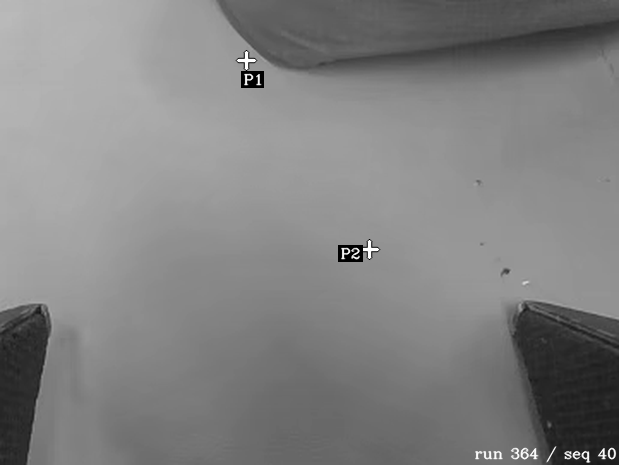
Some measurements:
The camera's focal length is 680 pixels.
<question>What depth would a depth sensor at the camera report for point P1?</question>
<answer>13.1 centimetres</answer>
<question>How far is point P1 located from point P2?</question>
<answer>4.6 centimetres</answer>
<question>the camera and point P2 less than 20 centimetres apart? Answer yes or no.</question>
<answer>Yes</answer>
